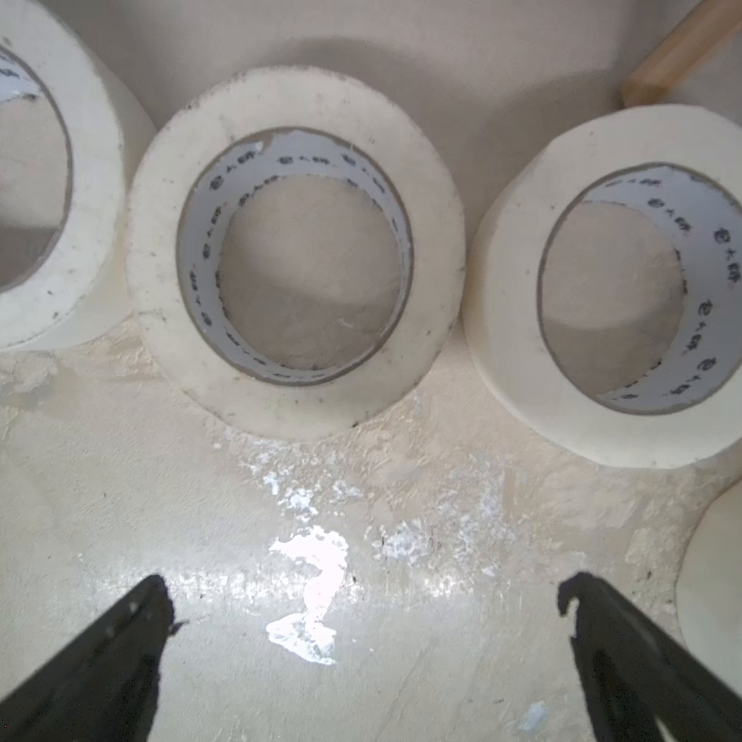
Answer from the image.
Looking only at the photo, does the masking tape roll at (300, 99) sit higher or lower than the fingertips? higher
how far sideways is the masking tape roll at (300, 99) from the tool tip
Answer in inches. 1 in to the left
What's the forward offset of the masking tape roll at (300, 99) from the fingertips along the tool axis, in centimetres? 10 cm
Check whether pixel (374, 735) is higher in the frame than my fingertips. no
